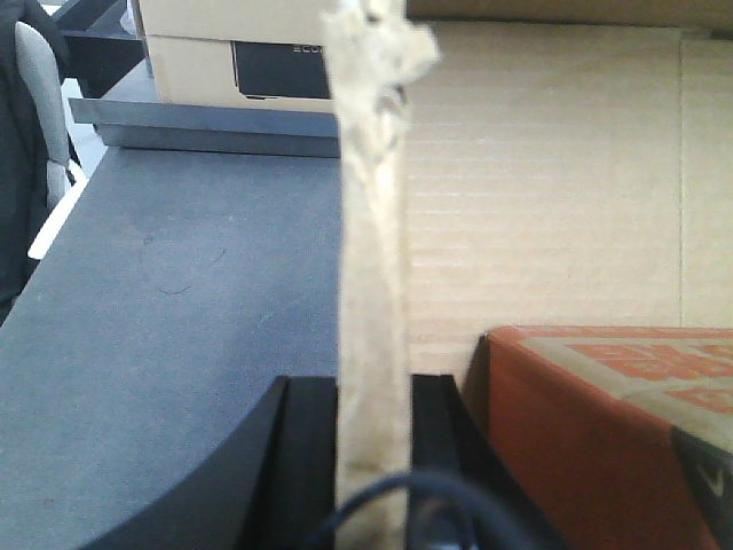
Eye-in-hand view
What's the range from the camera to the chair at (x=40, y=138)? 107.4 centimetres.
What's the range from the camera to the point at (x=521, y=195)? 25.8 centimetres.
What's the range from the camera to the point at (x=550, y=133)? 26.2 centimetres.
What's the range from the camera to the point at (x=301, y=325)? 66.4 centimetres.
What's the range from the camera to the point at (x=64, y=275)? 67.6 centimetres.
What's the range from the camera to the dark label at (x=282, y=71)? 80.4 centimetres.
